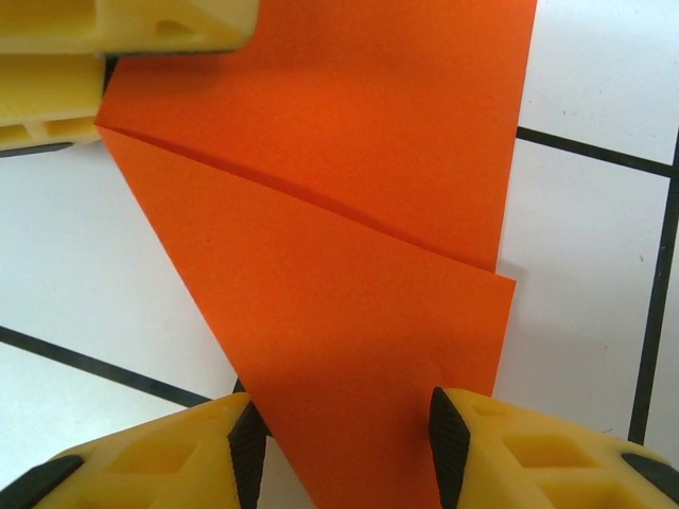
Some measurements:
Prompt: Shift needed to aim at the orange sheet at column 341, row 322, excluding any forward motion? Tell me briefly.
Response: Roughly 0.002m to the left and 0.011m up.

Prompt: Project the fingertip-to-orange sheet at column 341, row 322 vector onto the approach axis: how long is it? Tell me briefly.
Response: Roughly 0.019m ahead of the tips.

